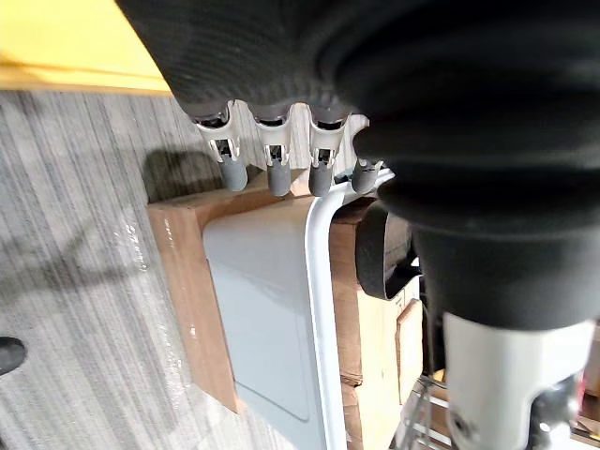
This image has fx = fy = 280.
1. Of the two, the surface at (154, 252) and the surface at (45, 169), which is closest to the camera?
The surface at (45, 169)
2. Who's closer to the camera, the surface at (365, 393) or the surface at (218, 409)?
The surface at (365, 393)
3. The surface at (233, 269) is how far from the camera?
~0.494 metres
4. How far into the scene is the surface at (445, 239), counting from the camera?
~0.056 metres
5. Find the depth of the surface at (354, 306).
~0.397 metres
